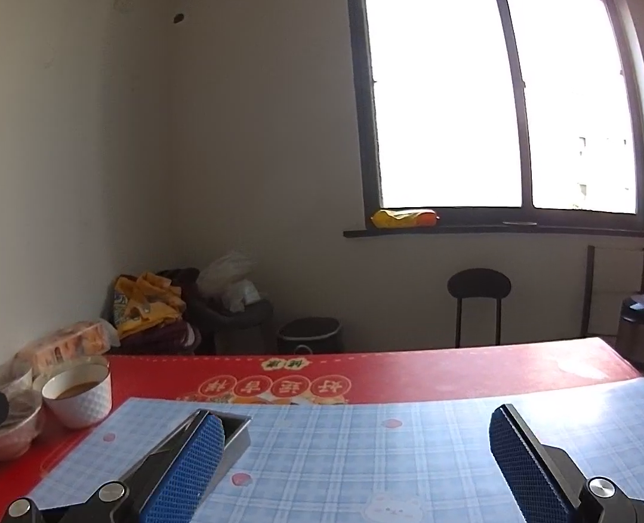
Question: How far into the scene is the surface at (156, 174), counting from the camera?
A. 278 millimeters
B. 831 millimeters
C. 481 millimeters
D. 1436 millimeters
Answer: D

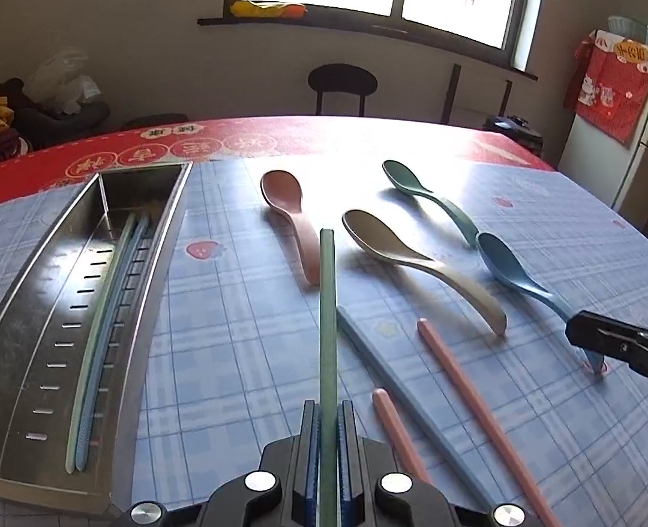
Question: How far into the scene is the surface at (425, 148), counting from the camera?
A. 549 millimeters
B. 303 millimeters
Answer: A

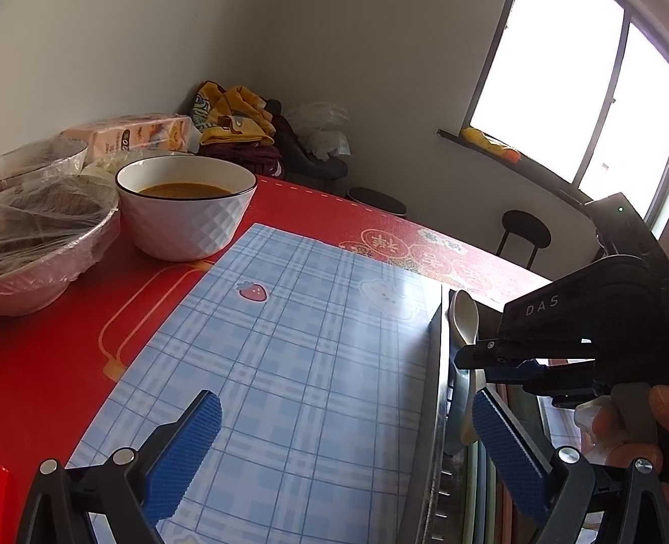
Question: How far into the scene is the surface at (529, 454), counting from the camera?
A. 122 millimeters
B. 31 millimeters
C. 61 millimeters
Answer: C

